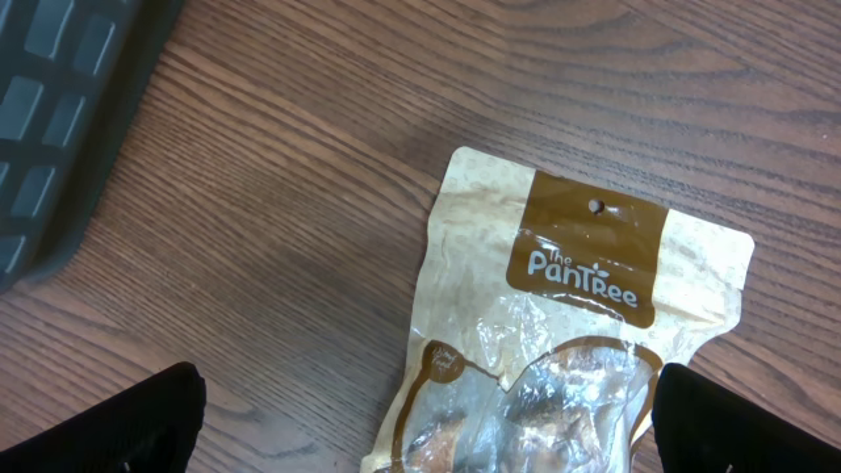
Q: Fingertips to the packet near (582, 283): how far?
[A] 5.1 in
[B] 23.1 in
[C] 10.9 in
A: A
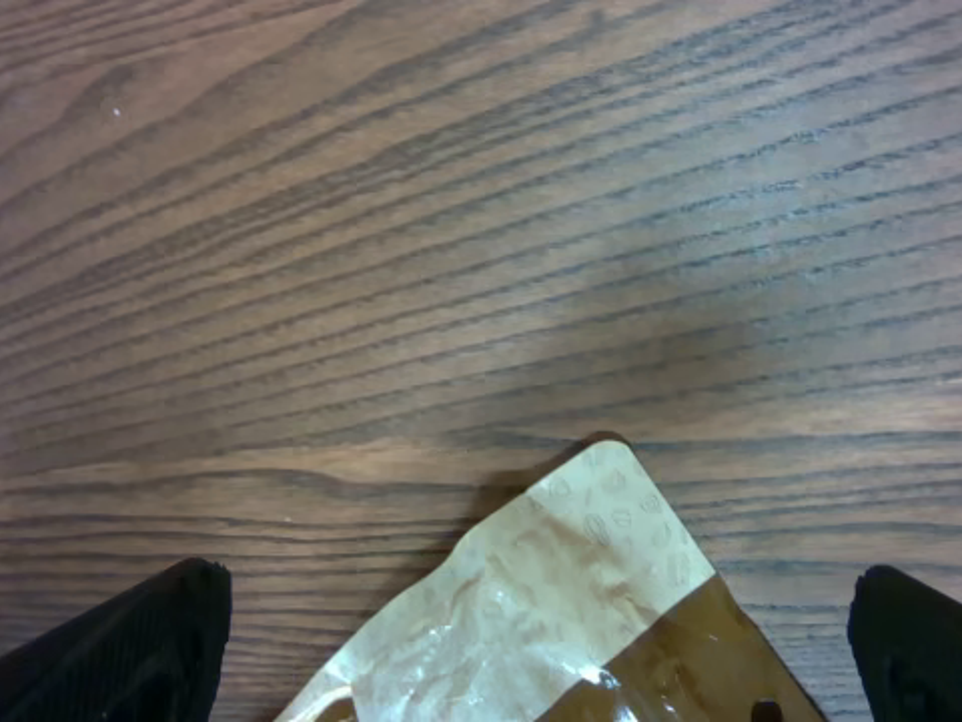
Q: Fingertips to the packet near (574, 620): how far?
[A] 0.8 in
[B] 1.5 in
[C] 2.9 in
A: C
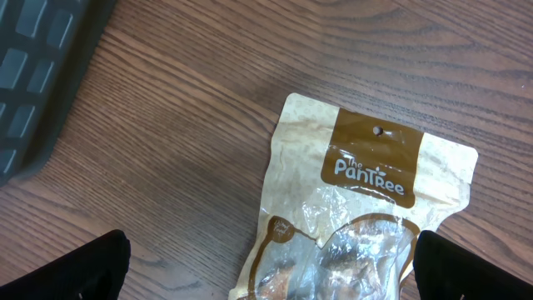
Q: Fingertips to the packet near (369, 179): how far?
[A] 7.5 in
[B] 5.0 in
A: B
